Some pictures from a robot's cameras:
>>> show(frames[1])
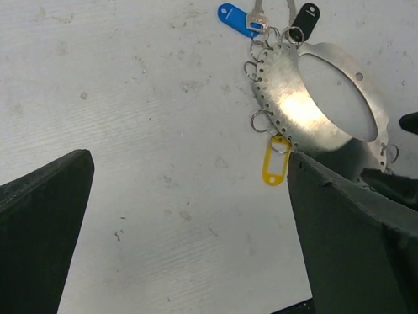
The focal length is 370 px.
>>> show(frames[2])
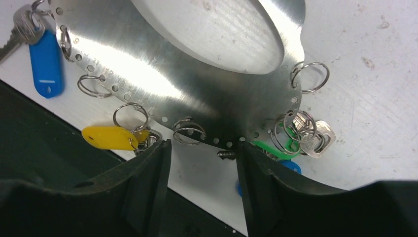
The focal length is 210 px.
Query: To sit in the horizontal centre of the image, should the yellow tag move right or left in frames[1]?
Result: left
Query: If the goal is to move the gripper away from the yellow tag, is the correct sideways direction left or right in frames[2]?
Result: right
